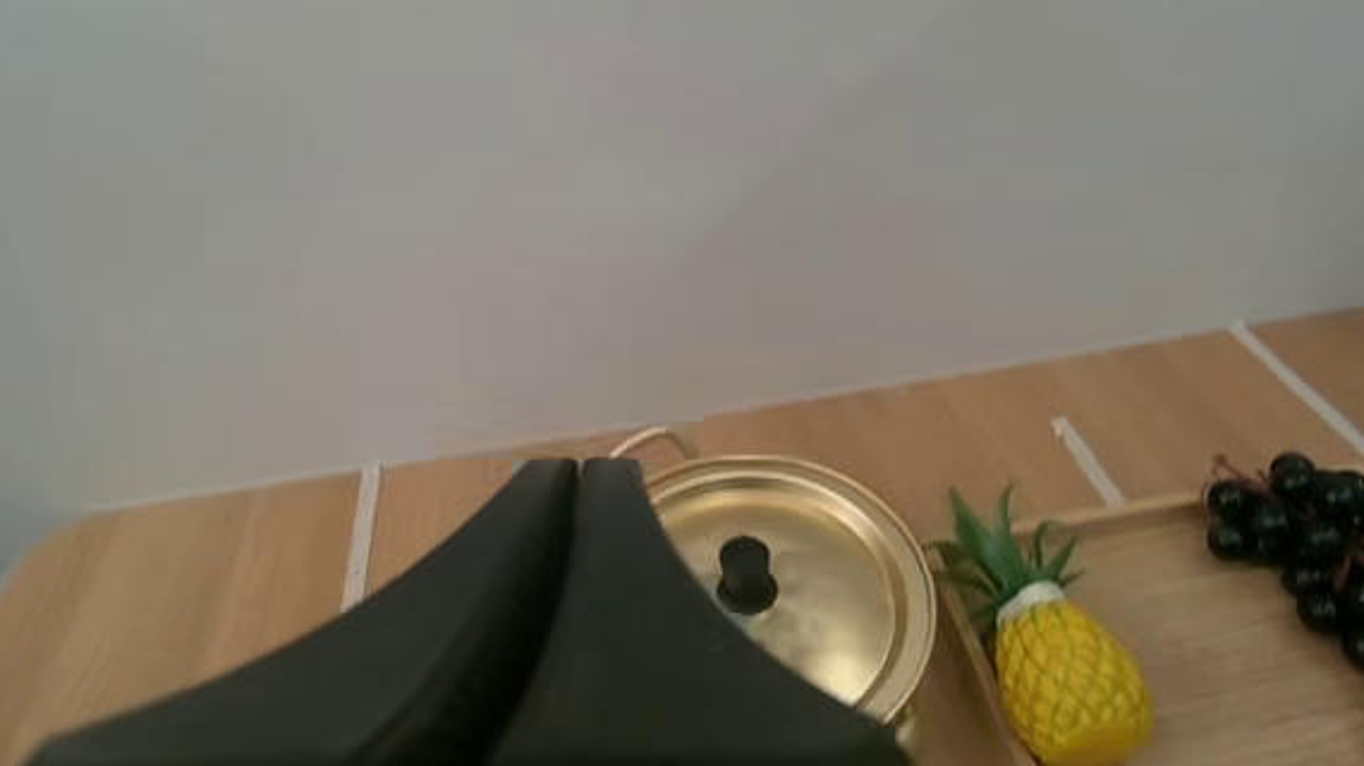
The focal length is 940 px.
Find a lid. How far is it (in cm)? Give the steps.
Location: (800, 554)
Edges: (706, 459), (920, 674)
Size in pixels = sqrt((920 - 706)**2 + (674 - 459)**2) = 303 px
Actual size ~ 15.2 cm
Distance = focal length * actual size / size in pixels = 940 * 15.2 / 303 = 47.2 cm
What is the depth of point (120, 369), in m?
0.55
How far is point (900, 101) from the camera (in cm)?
52.9
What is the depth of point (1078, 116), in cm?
55.2
